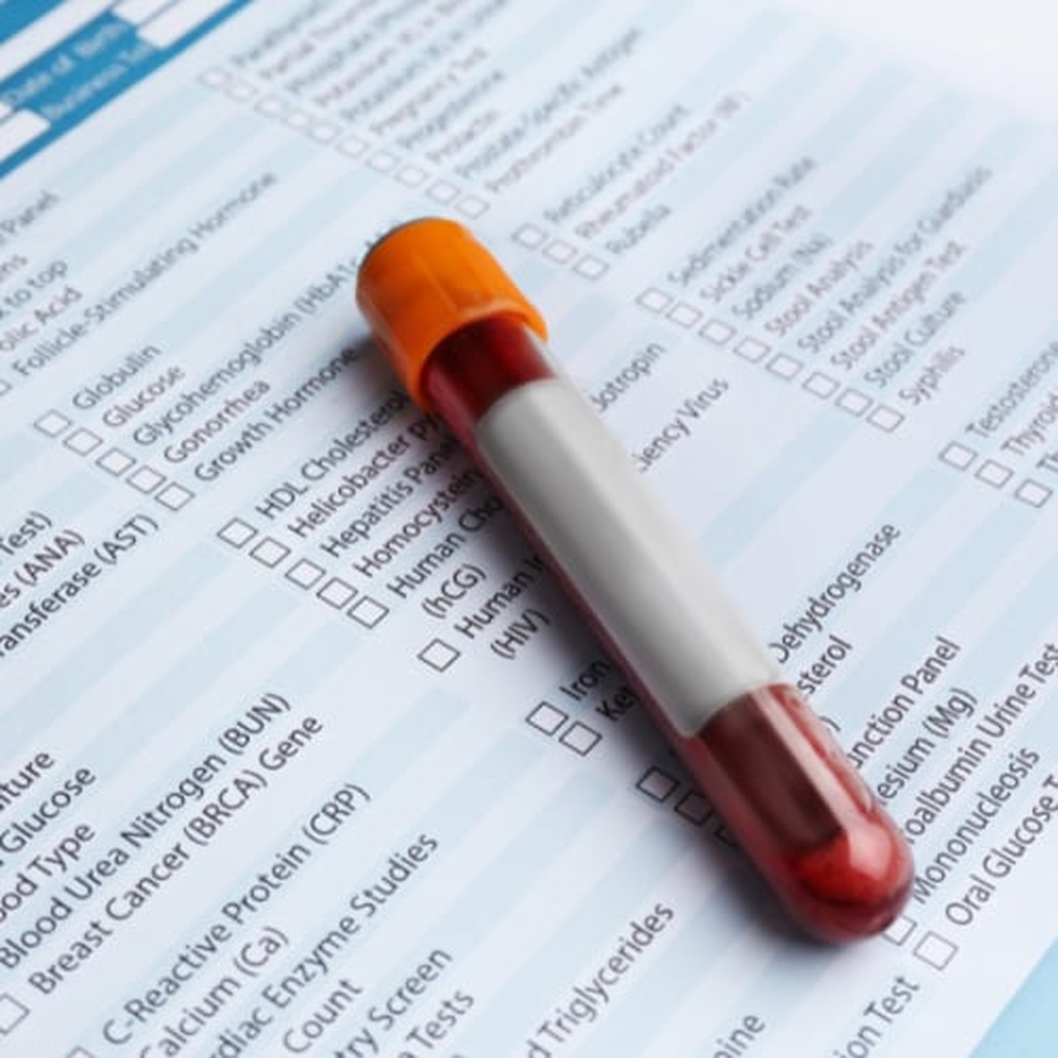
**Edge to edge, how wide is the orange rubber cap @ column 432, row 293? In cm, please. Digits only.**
1.4

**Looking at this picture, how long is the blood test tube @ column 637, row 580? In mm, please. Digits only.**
75

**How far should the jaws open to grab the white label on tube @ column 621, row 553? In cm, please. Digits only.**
1.1

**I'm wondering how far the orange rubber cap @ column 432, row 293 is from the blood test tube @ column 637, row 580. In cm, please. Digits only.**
3.9

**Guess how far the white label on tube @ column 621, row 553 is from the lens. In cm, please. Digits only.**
24.0

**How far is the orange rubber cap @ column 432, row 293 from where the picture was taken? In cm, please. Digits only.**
25.9

